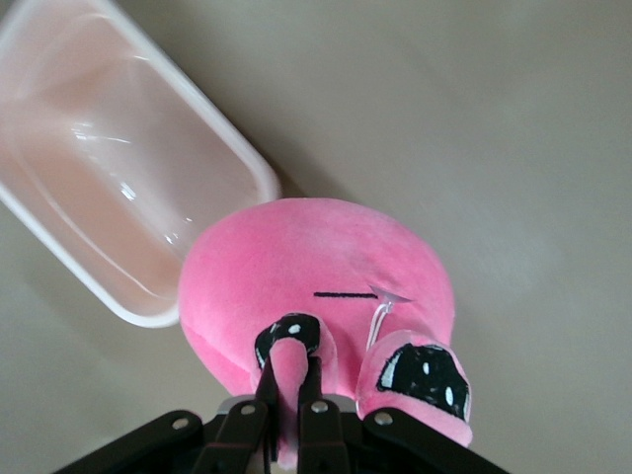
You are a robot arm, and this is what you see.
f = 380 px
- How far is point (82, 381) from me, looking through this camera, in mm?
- About 610 mm.
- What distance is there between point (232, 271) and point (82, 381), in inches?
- About 22 in.
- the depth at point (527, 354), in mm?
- About 503 mm.
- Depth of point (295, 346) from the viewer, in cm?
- About 15 cm.
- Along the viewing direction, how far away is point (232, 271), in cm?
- About 22 cm.
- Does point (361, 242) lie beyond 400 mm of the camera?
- No.
